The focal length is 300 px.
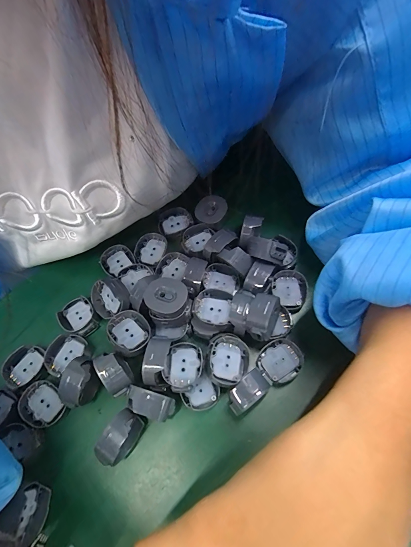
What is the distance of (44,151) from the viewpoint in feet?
0.542

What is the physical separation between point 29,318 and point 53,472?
0.356ft

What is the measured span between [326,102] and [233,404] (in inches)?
6.90

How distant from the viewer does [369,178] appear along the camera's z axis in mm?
182

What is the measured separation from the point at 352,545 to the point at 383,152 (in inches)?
7.25

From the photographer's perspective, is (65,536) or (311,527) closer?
(311,527)

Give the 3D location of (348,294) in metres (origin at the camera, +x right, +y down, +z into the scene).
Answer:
(0.062, 0.009, 0.128)

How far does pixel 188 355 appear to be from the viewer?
0.602 ft

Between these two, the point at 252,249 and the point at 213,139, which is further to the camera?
the point at 252,249

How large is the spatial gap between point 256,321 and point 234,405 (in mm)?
51

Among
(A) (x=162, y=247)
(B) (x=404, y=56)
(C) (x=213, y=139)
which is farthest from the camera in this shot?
(A) (x=162, y=247)

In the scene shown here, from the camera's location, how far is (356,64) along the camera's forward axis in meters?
0.136

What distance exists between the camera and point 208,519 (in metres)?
0.095

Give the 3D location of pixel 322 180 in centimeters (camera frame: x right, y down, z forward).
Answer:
(7.7, -6.1, 19.5)

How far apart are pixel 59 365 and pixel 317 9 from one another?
0.241 metres

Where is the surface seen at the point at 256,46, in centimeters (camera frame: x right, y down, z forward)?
(2.0, -9.2, 11.9)

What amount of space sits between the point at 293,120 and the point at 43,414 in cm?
24.2

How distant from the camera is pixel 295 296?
0.212 meters

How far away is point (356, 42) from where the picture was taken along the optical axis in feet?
0.434

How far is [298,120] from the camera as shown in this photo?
179mm

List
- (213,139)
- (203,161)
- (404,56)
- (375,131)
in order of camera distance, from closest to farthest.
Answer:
(404,56) < (375,131) < (213,139) < (203,161)

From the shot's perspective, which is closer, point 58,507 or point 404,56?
point 404,56

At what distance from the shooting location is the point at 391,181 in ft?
0.515
